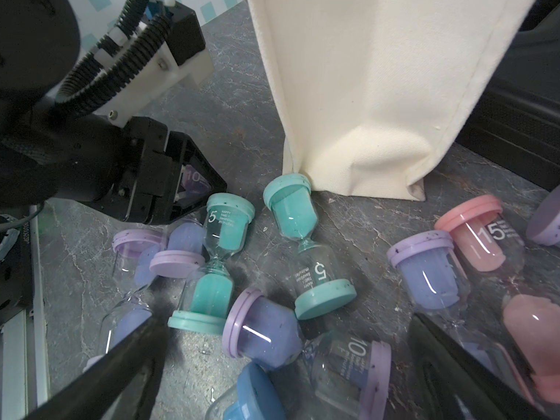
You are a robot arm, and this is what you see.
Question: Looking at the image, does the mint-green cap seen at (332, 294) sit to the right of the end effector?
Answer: yep

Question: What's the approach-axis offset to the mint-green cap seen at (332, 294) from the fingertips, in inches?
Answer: 2.0 inches

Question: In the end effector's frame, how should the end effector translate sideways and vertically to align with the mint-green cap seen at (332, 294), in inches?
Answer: 1.1 inches to the right; 1.4 inches down

